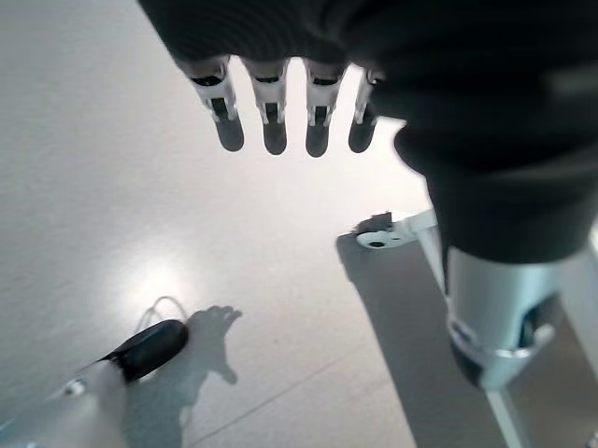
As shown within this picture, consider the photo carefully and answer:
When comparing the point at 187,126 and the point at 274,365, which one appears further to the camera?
the point at 187,126

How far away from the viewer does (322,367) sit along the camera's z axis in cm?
66.1

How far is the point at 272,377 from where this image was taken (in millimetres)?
608

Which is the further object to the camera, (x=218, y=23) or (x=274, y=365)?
(x=274, y=365)

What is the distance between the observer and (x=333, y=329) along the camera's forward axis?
2.317 feet

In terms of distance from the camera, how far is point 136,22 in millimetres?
770

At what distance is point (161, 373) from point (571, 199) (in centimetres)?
62.4

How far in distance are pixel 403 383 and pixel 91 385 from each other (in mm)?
682

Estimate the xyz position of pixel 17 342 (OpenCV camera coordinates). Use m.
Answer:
(-0.465, 0.163, 0.461)

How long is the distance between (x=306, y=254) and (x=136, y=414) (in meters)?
0.465

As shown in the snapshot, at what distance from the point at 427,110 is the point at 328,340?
685 millimetres

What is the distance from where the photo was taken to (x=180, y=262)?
61.0cm

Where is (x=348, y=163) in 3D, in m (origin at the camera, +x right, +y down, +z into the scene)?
(0.141, -0.252, 0.939)

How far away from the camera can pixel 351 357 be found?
2.300ft

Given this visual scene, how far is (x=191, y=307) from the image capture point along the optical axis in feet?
1.929

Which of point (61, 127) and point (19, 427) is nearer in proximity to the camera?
point (19, 427)

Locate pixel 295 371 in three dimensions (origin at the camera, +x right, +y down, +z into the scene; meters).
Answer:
(-0.022, 0.284, 0.633)

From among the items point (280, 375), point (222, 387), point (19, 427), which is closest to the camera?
point (19, 427)

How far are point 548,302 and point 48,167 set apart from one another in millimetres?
767

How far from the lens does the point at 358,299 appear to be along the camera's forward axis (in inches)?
30.23

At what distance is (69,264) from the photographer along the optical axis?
52.9 centimetres

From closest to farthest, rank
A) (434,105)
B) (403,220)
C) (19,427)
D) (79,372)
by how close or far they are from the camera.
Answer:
(434,105), (19,427), (79,372), (403,220)

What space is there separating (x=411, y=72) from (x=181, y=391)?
2.038ft
